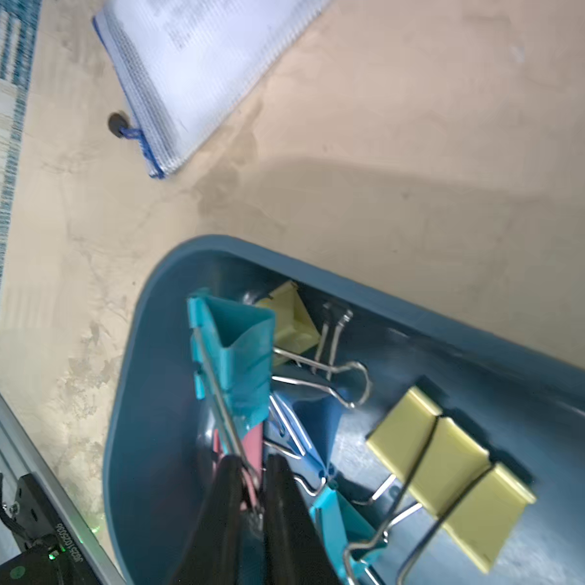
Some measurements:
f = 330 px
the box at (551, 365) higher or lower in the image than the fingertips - Higher
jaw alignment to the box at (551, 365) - Right by 6.4 centimeters, then up by 4.2 centimeters
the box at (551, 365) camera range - 7.1 centimeters
